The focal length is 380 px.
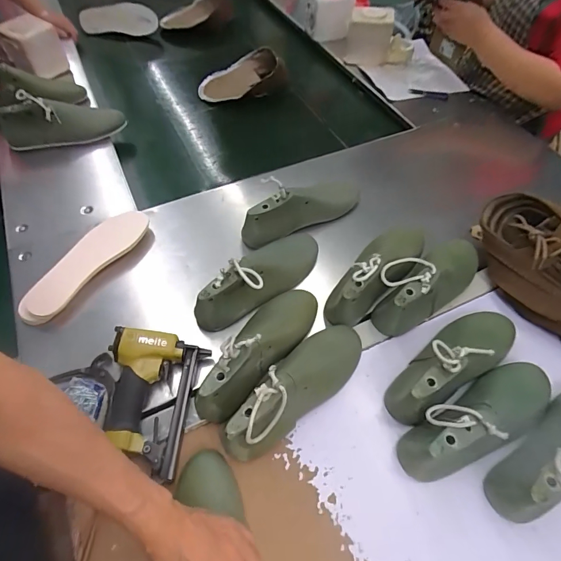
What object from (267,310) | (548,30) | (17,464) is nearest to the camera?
(17,464)

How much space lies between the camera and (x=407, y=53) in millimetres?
1082

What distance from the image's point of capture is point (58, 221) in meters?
0.689

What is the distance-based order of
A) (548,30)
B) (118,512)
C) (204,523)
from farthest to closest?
(548,30), (204,523), (118,512)

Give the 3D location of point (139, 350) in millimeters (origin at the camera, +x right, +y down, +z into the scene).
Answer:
(-203, 100, 527)

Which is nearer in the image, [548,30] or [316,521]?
[316,521]

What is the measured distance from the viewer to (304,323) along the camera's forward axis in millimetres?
581

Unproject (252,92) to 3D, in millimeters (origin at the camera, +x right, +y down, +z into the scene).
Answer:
(-75, -497, 988)

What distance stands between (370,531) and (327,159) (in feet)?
2.295

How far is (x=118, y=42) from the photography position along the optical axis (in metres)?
1.088

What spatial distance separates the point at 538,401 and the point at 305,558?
0.380m

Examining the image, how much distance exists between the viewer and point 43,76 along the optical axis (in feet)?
2.769

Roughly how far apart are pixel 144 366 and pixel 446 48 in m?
2.619

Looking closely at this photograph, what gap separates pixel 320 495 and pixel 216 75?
102.5 centimetres

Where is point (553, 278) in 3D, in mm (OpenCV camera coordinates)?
(425, -3, 619)

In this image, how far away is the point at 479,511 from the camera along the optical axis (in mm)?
490

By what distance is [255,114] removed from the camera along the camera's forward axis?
3.278ft

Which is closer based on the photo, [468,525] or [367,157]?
[468,525]

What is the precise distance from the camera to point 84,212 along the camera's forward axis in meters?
0.709

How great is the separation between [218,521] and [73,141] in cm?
83.4

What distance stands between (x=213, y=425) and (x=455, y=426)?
311 mm

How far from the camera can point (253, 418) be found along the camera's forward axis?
17.85 inches

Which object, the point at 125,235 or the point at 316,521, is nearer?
the point at 316,521
